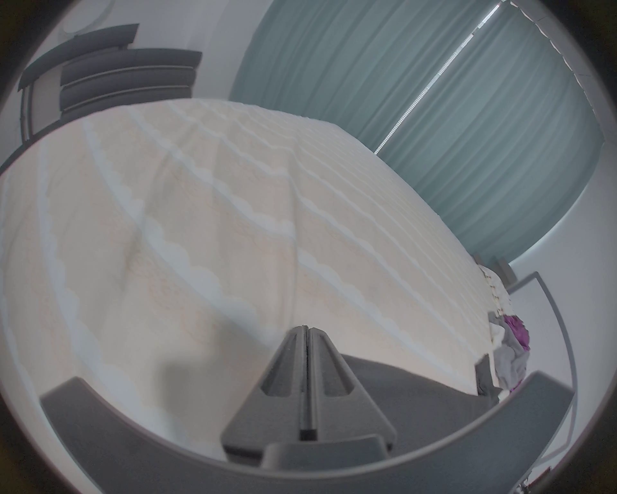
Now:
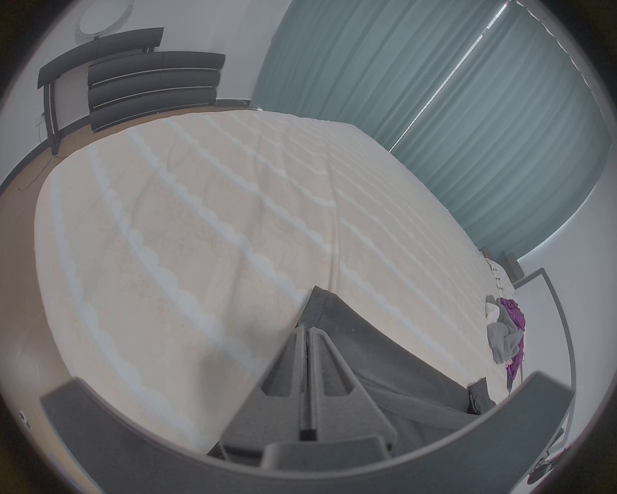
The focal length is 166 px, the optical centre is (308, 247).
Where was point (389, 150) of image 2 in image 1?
[375, 152]
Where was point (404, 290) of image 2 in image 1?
[408, 364]
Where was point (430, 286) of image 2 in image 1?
[440, 335]
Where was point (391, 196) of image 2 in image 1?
[383, 204]
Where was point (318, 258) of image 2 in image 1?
[239, 364]
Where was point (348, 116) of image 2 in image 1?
[331, 116]
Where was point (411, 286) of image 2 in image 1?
[418, 350]
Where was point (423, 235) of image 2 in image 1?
[425, 256]
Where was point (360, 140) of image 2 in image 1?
[343, 138]
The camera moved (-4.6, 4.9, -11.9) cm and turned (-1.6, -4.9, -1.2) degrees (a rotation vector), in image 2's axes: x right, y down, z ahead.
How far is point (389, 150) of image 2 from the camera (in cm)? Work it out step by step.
In image 1: (375, 152)
Lens distortion: too large to triangulate
Estimated depth ≈ 124.3 cm
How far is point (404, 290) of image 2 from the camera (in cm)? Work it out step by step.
In image 1: (408, 364)
Lens distortion: too large to triangulate
Estimated depth ≈ 24.6 cm
